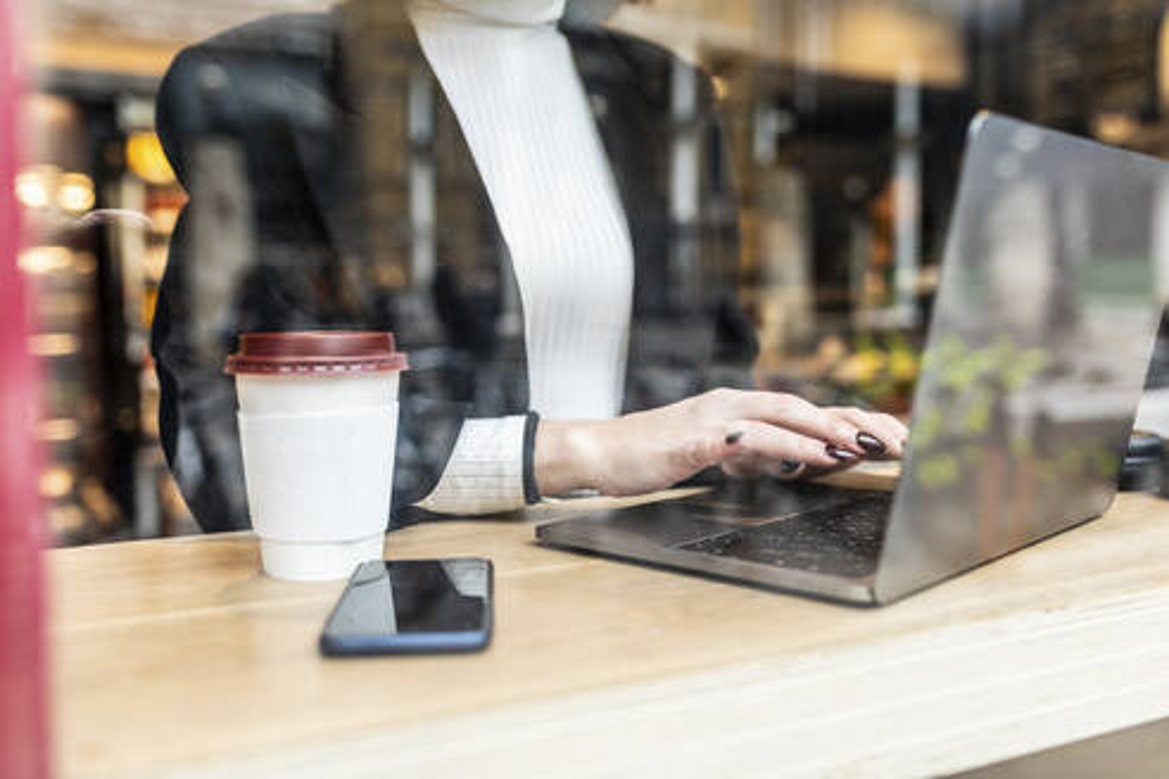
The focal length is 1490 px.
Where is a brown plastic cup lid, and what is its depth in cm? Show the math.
Location: (317, 352)
Opposite edges: (229, 357), (402, 352)
Span in pixels = √((402 - 229)² + (357 - 352)²) = 173 px
True span ≈ 8.7 cm
Depth = focal length × true span / span in pixels = 1490 × 8.7 / 173 = 74.9 cm
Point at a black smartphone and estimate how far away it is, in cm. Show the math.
Location: (412, 609)
Opposite edges: (326, 623), (490, 594)
Span in pixels = √((490 - 326)² + (623 - 594)²) = 167 px
True span ≈ 7.7 cm
Depth = focal length × true span / span in pixels = 1490 × 7.7 / 167 = 68.7 cm
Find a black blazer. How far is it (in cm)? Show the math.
Location: (352, 241)
Opposite edges: (172, 241), (737, 241)
Span in pixels = 737 - 172 = 565 px
True span ≈ 44.5 cm
Depth = focal length × true span / span in pixels = 1490 × 44.5 / 565 = 117.4 cm
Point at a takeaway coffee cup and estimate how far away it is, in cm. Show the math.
Location: (317, 447)
Opposite edges: (317, 333), (317, 580)
Span in pixels = 580 - 333 = 247 px
True span ≈ 12.6 cm
Depth = focal length × true span / span in pixels = 1490 × 12.6 / 247 = 76.0 cm
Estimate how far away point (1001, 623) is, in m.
0.702
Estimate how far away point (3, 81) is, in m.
0.526
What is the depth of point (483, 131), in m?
1.188
